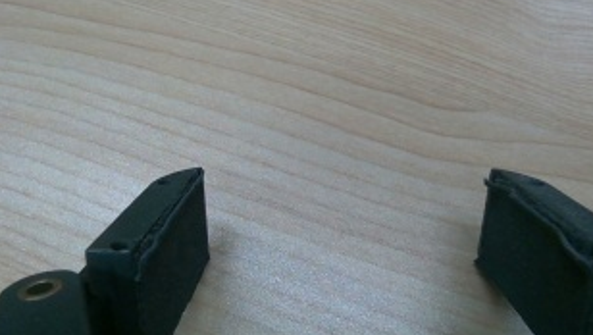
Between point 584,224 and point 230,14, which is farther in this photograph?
point 230,14

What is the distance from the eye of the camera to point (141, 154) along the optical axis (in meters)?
0.122

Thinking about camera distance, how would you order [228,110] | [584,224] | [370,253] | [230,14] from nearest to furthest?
[584,224] < [370,253] < [228,110] < [230,14]

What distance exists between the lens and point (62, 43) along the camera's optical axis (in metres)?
0.144

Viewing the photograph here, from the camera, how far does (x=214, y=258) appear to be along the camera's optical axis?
0.106 meters

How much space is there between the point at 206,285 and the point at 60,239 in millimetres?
41

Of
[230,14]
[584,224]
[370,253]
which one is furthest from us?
[230,14]

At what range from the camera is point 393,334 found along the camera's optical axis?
0.096m

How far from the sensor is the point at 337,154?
0.120 metres

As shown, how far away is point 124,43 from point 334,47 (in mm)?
71

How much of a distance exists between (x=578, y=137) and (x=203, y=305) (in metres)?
0.116

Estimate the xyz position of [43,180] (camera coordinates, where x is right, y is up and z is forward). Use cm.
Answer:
(-7.0, -0.4, 11.8)

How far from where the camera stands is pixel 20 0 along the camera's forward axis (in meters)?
0.156

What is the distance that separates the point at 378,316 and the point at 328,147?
4.8 centimetres

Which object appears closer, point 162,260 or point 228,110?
point 162,260

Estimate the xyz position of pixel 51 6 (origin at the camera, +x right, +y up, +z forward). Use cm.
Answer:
(-8.9, 5.8, 15.4)

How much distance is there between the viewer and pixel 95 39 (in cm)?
14.5

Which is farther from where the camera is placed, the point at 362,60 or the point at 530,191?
the point at 362,60

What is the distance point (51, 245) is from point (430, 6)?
14.2cm

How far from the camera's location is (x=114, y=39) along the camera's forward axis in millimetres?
145

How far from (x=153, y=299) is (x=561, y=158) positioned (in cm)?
11.3

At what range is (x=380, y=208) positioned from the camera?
111 mm

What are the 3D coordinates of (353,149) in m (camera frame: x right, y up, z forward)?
(0.017, 0.005, 0.121)
